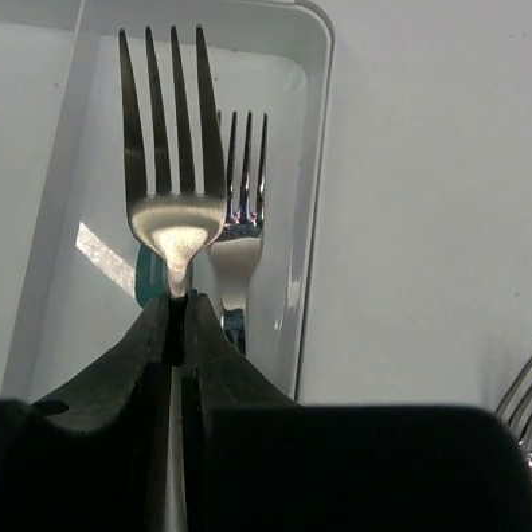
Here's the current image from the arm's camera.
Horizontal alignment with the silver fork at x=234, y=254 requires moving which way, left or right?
right
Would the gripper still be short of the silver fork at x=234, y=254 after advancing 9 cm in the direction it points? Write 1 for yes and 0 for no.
0
